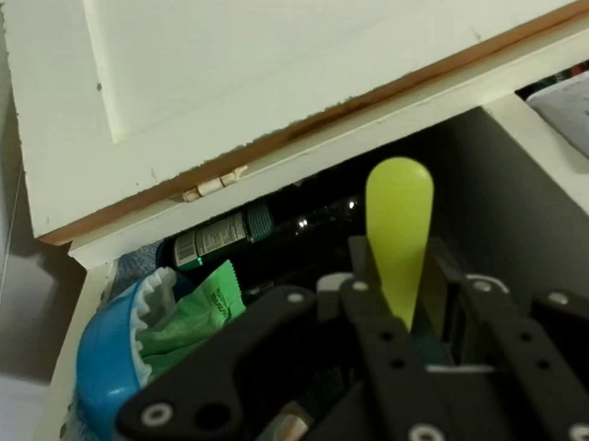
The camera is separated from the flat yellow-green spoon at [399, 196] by 6.0 inches.
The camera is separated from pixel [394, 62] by 10.5 inches.
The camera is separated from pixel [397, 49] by 10.6 inches.
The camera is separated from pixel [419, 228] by 6.2 inches.
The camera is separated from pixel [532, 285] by 12.6 inches.
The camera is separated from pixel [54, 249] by 17.2 inches.
